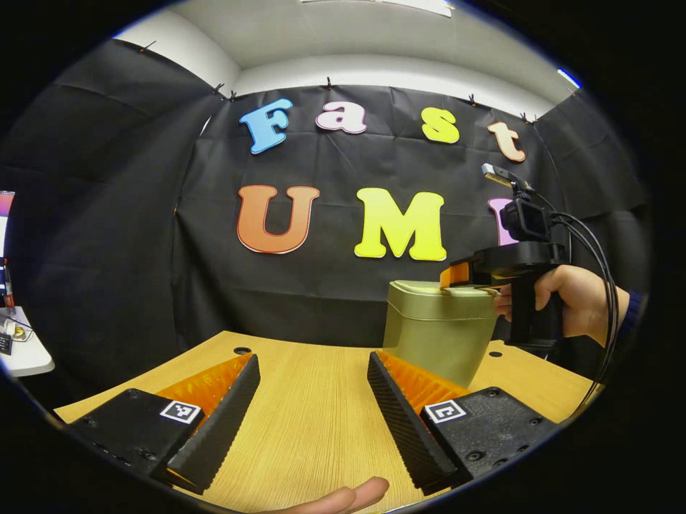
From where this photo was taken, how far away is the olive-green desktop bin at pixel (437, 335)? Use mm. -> 308 mm.
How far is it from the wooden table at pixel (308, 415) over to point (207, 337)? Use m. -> 0.587 m.
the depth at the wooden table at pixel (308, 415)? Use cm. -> 31.6 cm.
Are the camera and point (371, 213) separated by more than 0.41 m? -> Yes.
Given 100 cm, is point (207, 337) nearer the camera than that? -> Yes.
